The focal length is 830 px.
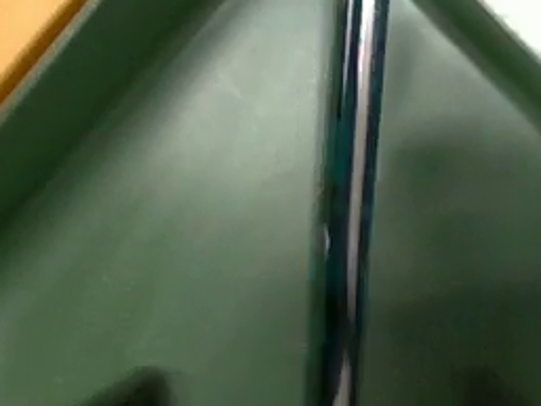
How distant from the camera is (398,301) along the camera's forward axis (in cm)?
23.9

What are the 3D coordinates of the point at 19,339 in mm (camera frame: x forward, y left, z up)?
(261, 77, -43)

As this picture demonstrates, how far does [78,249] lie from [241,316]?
0.175ft

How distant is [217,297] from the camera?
0.25 m

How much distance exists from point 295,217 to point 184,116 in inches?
1.71

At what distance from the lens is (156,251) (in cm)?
25.2

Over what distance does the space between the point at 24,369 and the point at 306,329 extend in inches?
3.56

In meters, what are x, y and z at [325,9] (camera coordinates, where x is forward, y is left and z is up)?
(0.237, -0.016, 0.054)

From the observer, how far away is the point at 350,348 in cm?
24.1

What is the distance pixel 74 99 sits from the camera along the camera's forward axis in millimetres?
221

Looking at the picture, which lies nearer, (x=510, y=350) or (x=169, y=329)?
(x=510, y=350)

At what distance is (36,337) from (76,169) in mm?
55

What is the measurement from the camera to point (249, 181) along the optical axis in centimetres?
24.5

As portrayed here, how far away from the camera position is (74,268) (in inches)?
10.12

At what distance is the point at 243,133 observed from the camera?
0.24m

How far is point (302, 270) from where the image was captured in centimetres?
24.4

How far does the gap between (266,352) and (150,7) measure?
0.10 meters

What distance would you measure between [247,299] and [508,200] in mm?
82

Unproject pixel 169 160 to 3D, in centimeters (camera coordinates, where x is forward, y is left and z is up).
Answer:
(24.9, 2.9, 1.2)
